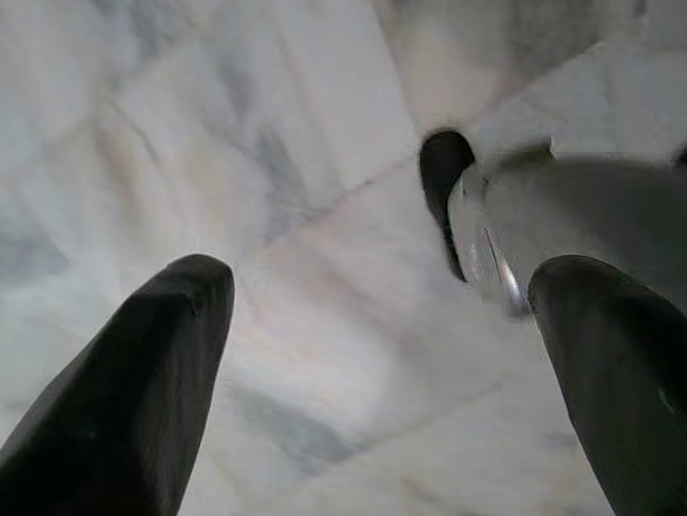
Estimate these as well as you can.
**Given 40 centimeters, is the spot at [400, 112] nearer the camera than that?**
No.

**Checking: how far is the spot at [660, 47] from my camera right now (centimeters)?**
55.2 centimeters.

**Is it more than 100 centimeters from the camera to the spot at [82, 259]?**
No.

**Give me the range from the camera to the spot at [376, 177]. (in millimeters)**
626 millimeters.

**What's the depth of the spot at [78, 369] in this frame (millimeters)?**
62 millimeters.

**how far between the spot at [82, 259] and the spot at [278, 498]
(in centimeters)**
47.8 centimeters.

